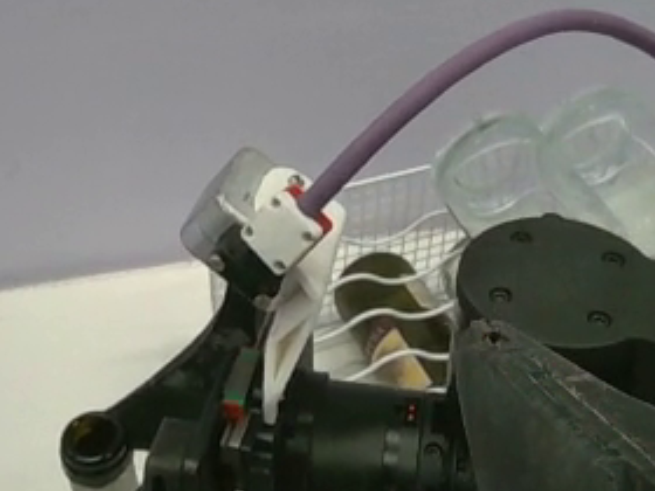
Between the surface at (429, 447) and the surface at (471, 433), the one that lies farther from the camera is the surface at (429, 447).
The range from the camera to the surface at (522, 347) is 5.1 inches.
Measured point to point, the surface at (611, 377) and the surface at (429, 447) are 2.9 inches apart.
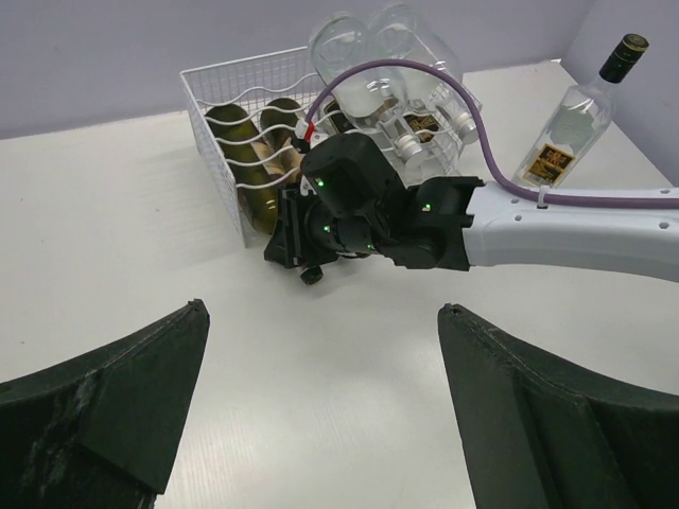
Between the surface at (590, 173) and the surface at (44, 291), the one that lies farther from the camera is the surface at (590, 173).
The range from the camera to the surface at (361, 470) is 18.2 inches.
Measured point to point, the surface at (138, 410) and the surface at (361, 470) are 16.6 inches apart.
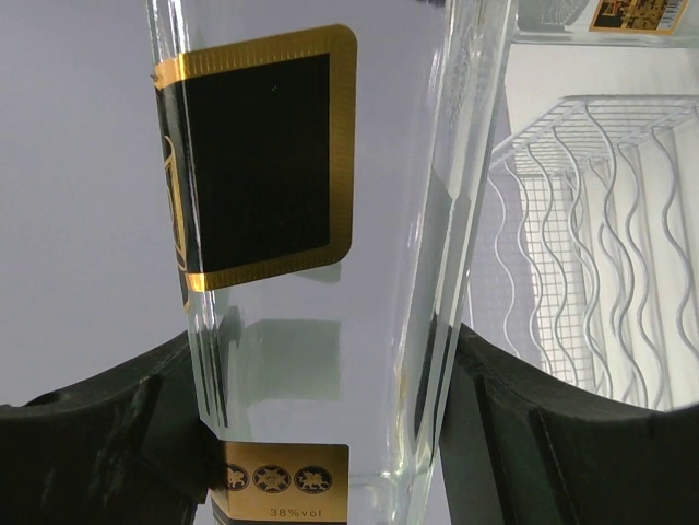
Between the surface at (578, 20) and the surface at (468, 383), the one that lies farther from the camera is the surface at (578, 20).
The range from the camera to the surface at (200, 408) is 4.1 inches.
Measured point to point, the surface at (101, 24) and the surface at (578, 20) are 19.5 inches apart.
